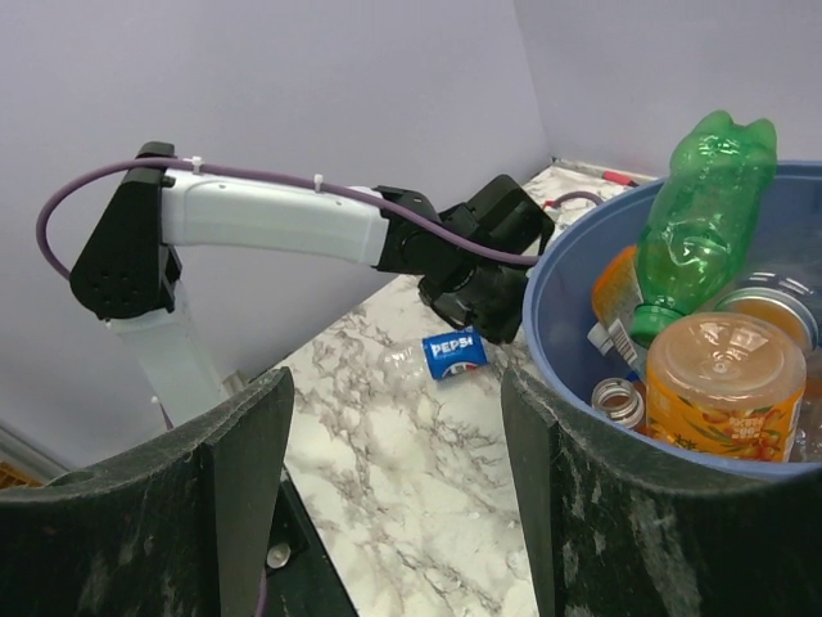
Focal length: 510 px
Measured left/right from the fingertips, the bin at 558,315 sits 111 mm right.
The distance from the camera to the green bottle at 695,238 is 289 mm.
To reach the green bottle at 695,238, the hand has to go right.
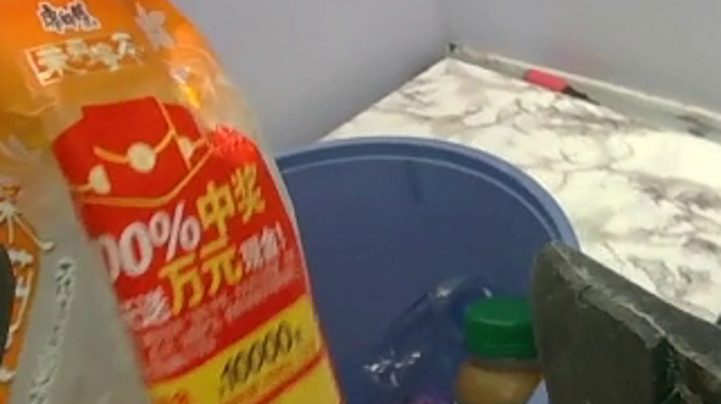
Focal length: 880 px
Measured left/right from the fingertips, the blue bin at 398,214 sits 57 mm right.
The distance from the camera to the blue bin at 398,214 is 465 mm.
